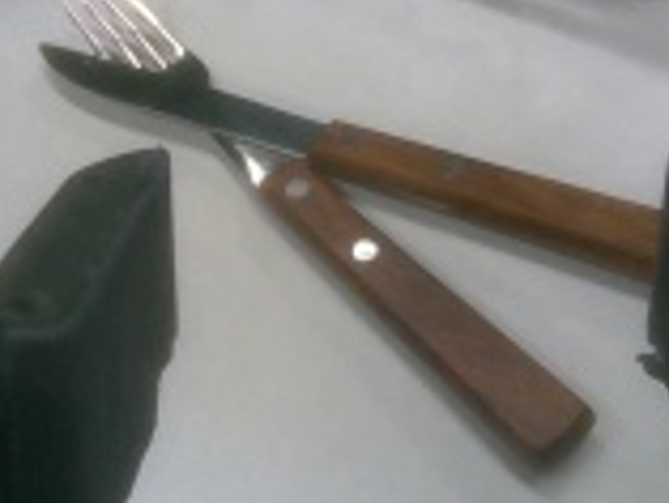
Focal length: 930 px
sensor-to-handles at pixel (419, 317) distance: 7.9 inches
depth to point (91, 223): 3.3 inches
point (598, 236) distance from lens: 7.9 inches
the handles at pixel (419, 317) → point (274, 189) length: 2.1 inches
point (441, 53) camera distance: 10.2 inches
depth reading for point (513, 279): 8.3 inches
camera-to-point (487, 185) distance: 8.5 inches
